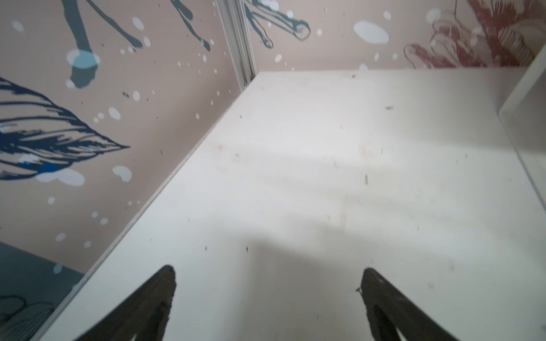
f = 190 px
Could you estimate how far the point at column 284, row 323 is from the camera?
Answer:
The point at column 284, row 323 sits about 14.0 centimetres away.
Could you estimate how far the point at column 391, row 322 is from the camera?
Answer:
The point at column 391, row 322 sits about 7.4 centimetres away.
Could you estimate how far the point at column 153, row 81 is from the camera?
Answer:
The point at column 153, row 81 sits about 29.0 centimetres away.
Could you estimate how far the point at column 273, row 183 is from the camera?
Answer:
The point at column 273, row 183 sits about 22.5 centimetres away.
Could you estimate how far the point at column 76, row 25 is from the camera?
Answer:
The point at column 76, row 25 sits about 20.5 centimetres away.
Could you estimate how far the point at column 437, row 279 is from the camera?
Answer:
The point at column 437, row 279 sits about 14.0 centimetres away.
